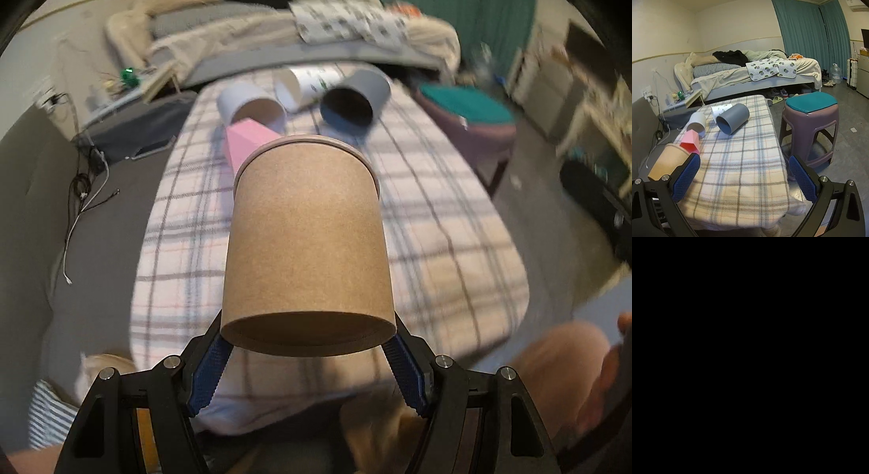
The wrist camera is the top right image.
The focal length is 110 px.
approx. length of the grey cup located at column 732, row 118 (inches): 5
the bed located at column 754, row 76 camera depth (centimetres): 141
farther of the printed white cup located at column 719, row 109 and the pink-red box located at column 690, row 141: printed white cup
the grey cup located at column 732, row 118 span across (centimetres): 7
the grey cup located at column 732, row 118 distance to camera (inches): 13
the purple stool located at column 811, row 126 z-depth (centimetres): 45
